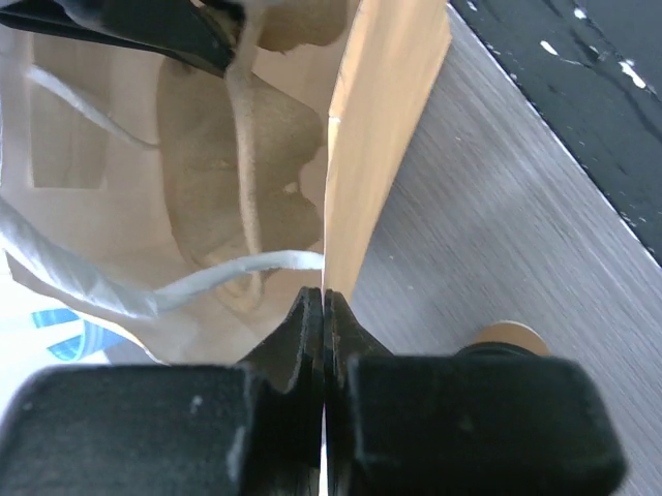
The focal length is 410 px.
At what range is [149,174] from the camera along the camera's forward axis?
18.9cm

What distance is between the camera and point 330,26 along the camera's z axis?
0.518ft

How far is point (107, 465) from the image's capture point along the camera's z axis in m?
0.029

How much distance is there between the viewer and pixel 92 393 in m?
0.033

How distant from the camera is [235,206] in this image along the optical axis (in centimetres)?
19.0

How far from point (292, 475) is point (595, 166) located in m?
0.332

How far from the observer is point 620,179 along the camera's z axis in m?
0.298

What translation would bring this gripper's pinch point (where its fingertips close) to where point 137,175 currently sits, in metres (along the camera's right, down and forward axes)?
(-0.087, -0.053, 0.038)

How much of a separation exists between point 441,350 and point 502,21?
0.944 feet

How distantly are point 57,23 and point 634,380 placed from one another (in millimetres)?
416

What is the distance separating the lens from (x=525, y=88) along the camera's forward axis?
0.316 metres

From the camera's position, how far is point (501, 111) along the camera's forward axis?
1.073 feet

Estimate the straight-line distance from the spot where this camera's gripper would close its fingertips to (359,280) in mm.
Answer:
270

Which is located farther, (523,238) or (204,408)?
(523,238)

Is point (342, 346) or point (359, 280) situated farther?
point (359, 280)

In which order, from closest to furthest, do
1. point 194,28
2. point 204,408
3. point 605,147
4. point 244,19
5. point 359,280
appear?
point 204,408 → point 194,28 → point 244,19 → point 605,147 → point 359,280

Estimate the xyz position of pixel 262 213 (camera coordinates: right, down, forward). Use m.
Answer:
(-0.028, -0.015, 0.163)

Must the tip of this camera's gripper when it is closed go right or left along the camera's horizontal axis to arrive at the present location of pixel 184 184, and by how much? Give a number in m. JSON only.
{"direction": "left", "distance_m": 0.066}

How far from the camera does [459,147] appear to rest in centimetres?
34.7

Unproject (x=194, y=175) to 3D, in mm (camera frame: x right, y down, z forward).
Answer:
(-64, -35, 189)

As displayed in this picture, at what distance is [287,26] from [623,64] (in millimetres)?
263

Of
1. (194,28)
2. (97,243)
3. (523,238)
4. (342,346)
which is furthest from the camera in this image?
(523,238)

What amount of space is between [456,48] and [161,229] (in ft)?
0.921

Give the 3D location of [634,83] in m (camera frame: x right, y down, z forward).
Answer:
(0.213, -0.118, 0.283)

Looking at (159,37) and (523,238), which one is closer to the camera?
(159,37)

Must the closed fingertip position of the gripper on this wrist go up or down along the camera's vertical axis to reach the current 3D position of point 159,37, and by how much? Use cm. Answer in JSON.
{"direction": "up", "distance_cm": 7.5}

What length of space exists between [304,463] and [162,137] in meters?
0.163
